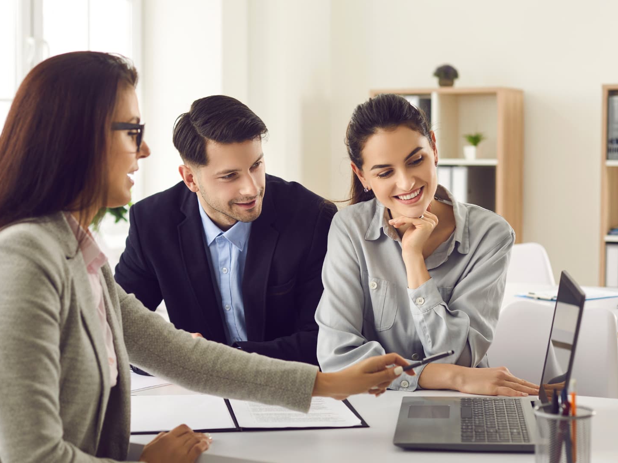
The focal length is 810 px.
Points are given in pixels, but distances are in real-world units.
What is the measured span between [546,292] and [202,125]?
1518 millimetres

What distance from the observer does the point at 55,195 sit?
1176mm

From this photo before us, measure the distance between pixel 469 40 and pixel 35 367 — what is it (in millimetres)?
4191

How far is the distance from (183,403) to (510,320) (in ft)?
3.19

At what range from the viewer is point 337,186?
204 inches

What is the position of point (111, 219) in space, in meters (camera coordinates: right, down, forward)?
(-1.01, -0.06, 4.18)

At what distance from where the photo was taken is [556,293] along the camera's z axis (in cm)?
300

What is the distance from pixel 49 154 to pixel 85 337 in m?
0.27

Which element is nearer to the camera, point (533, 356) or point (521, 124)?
point (533, 356)

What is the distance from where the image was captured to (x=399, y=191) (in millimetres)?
1895

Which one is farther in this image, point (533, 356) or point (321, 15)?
point (321, 15)

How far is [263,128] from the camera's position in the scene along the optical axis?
7.15 feet

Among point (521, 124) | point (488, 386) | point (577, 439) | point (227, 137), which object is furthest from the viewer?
point (521, 124)

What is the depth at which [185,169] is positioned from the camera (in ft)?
7.36

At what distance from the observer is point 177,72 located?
453 centimetres

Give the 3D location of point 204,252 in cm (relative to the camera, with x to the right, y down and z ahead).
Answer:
(-29, 6, 224)

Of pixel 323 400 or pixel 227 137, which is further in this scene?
pixel 227 137

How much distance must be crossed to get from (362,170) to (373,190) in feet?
0.22

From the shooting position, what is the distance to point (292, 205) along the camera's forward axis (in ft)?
7.53

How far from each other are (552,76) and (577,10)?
1.25 feet

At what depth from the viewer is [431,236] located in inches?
77.7

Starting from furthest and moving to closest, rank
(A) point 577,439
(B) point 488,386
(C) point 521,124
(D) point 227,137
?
1. (C) point 521,124
2. (D) point 227,137
3. (B) point 488,386
4. (A) point 577,439

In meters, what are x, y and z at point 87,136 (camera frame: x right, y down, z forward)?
(-0.32, -0.14, 1.18)
